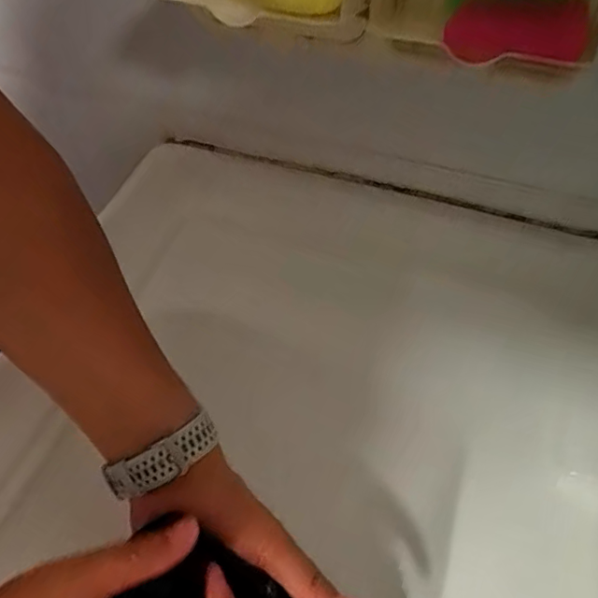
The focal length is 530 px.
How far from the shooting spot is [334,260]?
469 mm

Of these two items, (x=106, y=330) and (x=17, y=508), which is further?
(x=17, y=508)

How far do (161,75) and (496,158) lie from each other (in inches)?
11.65

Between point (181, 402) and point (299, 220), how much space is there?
0.213 metres

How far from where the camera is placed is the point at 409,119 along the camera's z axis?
0.392 meters

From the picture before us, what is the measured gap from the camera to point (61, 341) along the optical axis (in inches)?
11.70

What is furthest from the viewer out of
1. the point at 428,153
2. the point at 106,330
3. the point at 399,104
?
the point at 428,153

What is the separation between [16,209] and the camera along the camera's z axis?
0.279m

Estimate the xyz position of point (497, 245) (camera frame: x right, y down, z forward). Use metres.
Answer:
(0.171, -0.046, 0.448)

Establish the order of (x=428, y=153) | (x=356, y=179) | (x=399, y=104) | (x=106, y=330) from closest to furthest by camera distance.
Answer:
(x=106, y=330), (x=399, y=104), (x=428, y=153), (x=356, y=179)

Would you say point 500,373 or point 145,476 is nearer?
point 145,476

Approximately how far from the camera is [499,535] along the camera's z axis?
0.360 m

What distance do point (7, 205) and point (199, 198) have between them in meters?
0.254

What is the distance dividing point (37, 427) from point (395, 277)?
0.304m

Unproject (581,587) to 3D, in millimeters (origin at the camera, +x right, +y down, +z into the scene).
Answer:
(173, 176, 315)

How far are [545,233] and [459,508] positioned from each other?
23.6 cm

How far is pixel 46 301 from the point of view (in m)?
0.293

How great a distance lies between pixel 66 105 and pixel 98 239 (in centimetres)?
29.1

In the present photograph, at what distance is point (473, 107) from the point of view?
1.158 feet

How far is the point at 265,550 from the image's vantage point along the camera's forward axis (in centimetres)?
30.2

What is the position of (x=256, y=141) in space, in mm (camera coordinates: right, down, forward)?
(-38, -141, 475)

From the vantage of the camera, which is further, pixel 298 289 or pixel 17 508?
pixel 298 289

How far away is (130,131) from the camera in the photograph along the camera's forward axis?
52.3 centimetres
